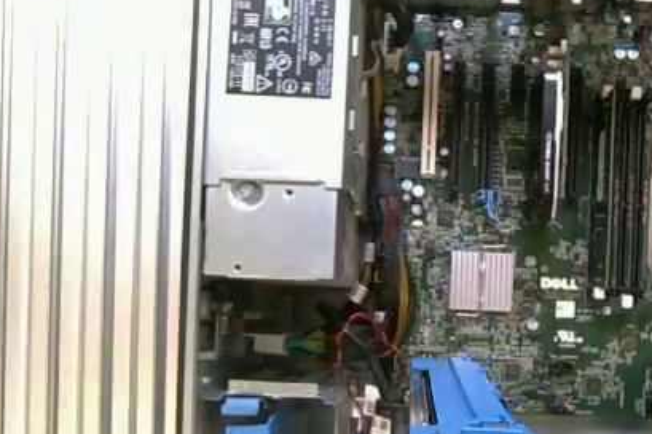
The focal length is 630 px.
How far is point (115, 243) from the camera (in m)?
0.462
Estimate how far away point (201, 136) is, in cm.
29.3
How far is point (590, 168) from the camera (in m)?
0.439
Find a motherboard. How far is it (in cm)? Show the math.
Pixel: (612, 206)
Edge pixels: (601, 414), (606, 8)
Apparent size = sqrt((606 - 601)^2 + (414 - 8)^2) = 406 px
True size: about 28.9 cm
Distance from the camera = focal length * true size / apparent size = 630 * 28.9 / 406 = 44.8 cm
